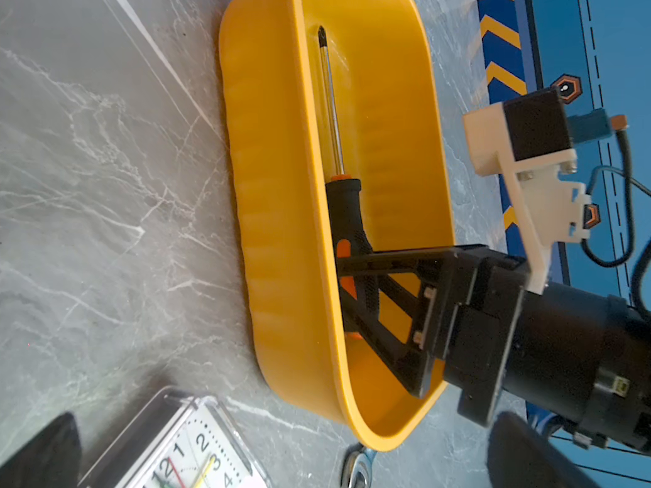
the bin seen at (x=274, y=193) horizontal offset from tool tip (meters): left 0.005
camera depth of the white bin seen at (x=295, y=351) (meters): Not in frame.
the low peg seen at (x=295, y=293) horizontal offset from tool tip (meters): Not in the image.
